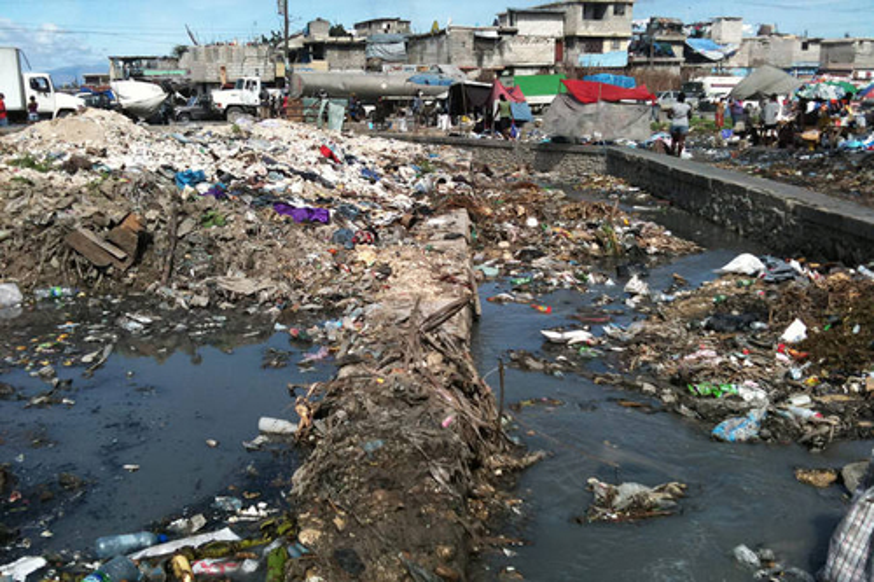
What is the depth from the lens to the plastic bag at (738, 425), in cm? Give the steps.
Edges: (711, 435), (766, 413)
True size parallel to the image plane ≈ 34.3 cm
Apparent size = √((766 - 711)² + (435 - 413)²) = 59 px
Focal length ≈ 700 px
Depth = focal length · true size / apparent size = 700 · 34.3 / 59 = 406.9 cm
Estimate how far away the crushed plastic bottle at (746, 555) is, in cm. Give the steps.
Edges: (733, 548), (760, 566)
True size parallel to the image plane ≈ 13.7 cm
Apparent size = √((760 - 733)² + (566 - 548)²) = 32 px
Depth = focal length · true size / apparent size = 700 · 13.7 / 32 = 299.7 cm
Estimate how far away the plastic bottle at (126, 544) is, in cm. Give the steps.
Edges: (94, 550), (166, 536)
True size parallel to the image plane ≈ 31.2 cm
Apparent size = √((166 - 94)² + (550 - 536)²) = 73 px
Depth = focal length · true size / apparent size = 700 · 31.2 / 73 = 299.2 cm
